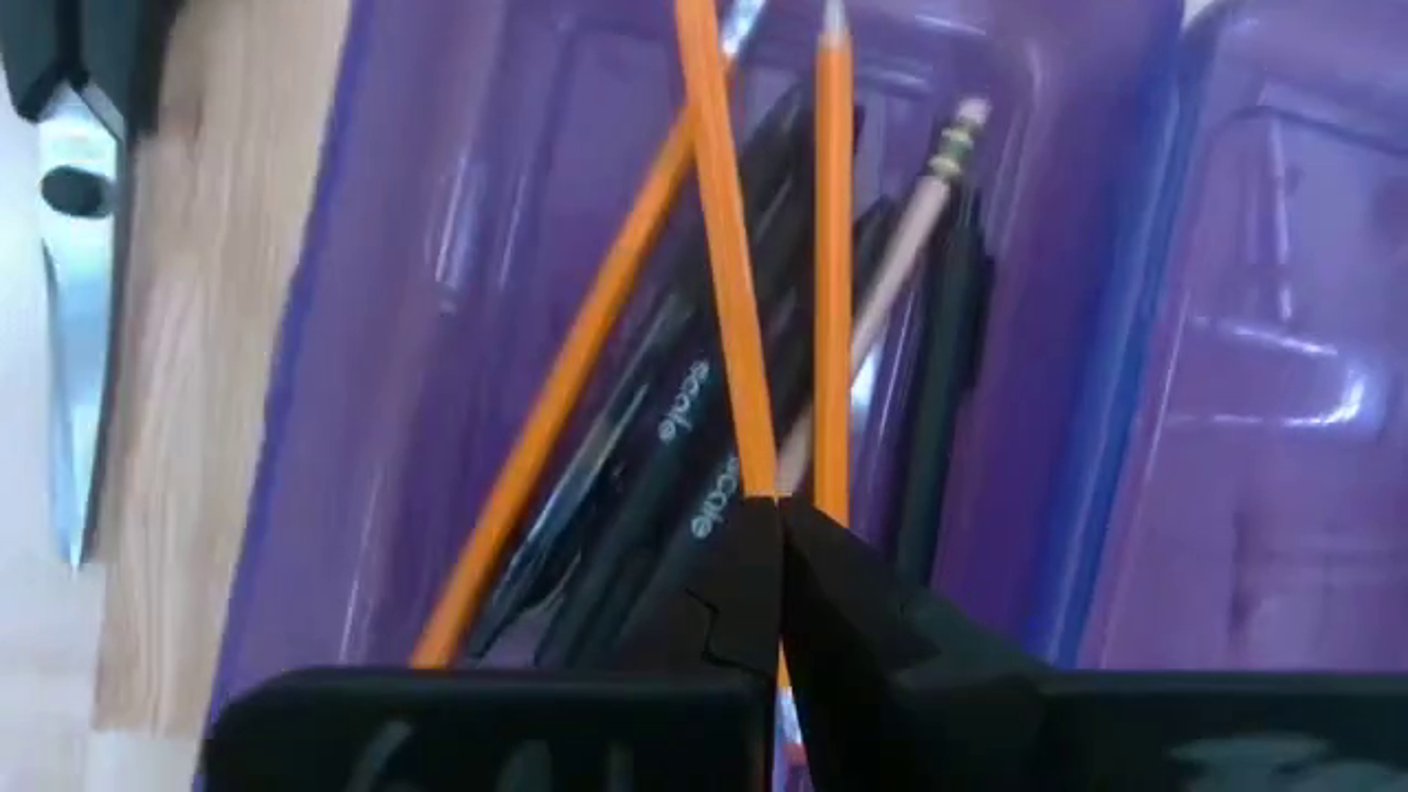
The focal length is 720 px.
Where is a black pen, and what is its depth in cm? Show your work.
Position in the image: (960, 278)
Opposite edges: (919, 381), (971, 388)
Apparent size = √((971 − 919)² + (388 − 381)²) = 52 px
Actual size ≈ 1.2 cm
Depth = focal length × actual size / apparent size = 720 × 1.2 / 52 = 16.6 cm
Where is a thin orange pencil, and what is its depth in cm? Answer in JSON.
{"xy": [832, 53], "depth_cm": 14.0}
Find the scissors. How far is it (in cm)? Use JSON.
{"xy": [80, 45], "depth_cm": 14.9}
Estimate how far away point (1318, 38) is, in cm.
13.7
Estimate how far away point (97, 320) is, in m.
0.152
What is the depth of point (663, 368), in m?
0.147
